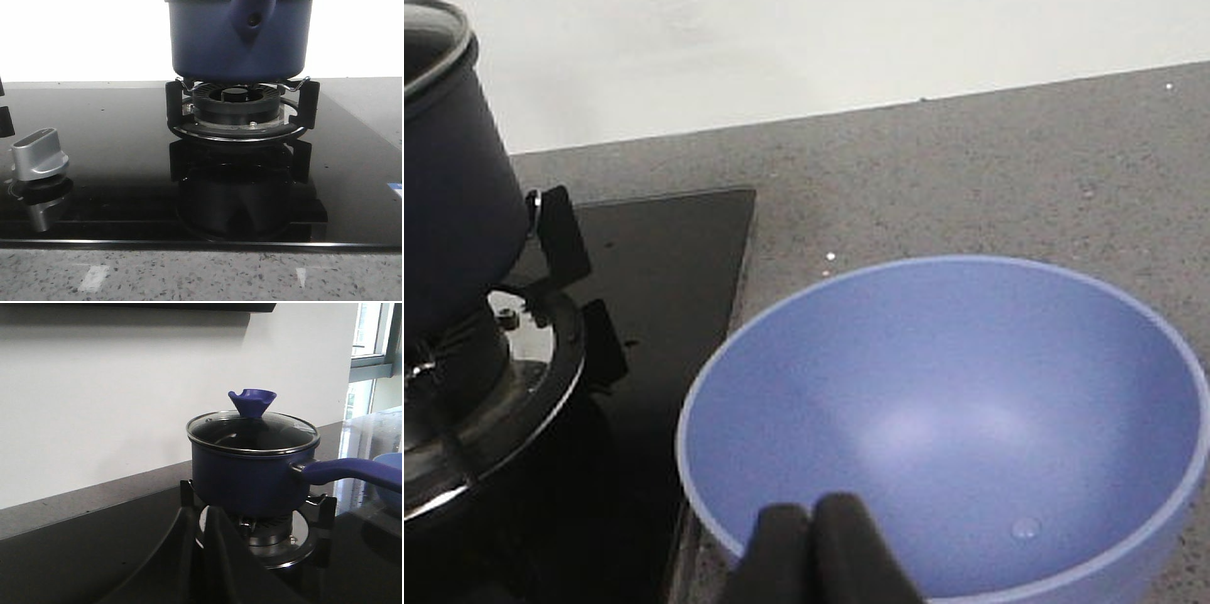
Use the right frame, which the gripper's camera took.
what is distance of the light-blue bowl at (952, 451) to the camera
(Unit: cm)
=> 35 cm, roughly.
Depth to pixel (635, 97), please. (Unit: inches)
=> Roughly 25 in from the viewpoint.
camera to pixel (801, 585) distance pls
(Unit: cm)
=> 9 cm from the camera.
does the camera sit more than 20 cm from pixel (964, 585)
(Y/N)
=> Y.
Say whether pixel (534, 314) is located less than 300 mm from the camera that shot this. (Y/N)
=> N.
